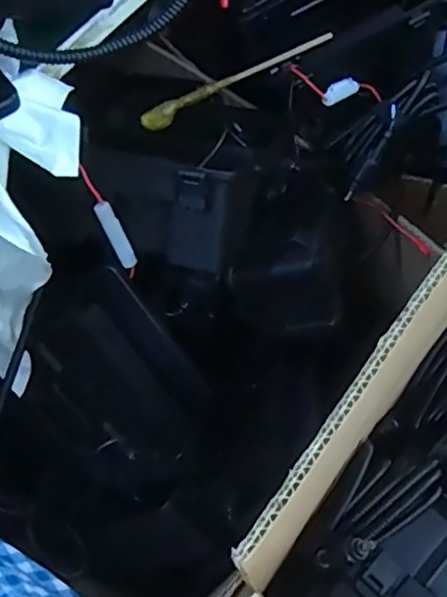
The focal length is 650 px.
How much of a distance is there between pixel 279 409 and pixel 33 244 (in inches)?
10.56

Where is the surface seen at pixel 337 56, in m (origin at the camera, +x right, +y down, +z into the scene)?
(0.101, -0.213, 0.565)

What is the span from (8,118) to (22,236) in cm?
7.3

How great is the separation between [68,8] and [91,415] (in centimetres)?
33.5

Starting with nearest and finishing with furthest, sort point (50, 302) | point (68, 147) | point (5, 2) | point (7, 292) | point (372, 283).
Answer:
point (5, 2)
point (68, 147)
point (7, 292)
point (50, 302)
point (372, 283)

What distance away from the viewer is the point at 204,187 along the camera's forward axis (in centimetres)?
45.2

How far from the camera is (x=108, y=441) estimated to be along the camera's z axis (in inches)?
22.46

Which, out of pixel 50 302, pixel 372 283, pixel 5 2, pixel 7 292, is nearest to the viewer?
pixel 5 2

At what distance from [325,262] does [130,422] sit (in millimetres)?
224

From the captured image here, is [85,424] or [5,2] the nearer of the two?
[5,2]

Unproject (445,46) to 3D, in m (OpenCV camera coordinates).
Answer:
(0.236, -0.267, 0.677)

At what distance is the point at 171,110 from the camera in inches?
24.61

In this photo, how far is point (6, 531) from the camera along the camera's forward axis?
1.754ft

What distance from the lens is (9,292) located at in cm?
47.4

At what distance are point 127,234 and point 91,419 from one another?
181 mm

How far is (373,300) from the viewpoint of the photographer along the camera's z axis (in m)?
0.598

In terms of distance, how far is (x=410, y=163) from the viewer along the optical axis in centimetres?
66.1

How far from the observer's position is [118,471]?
575mm

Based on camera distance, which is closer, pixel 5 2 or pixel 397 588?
pixel 5 2

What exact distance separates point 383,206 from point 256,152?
0.155 m

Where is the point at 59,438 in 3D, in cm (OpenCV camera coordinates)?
(-14.4, 12.2, 57.1)

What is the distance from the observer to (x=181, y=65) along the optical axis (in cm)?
71.8

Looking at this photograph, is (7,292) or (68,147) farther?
(7,292)
